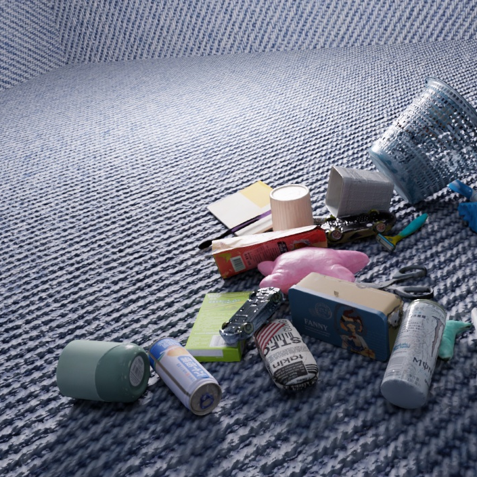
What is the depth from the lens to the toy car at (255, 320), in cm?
93.9
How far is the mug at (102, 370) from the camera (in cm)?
88.6
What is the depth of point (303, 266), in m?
1.025
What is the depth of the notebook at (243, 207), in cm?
135.2
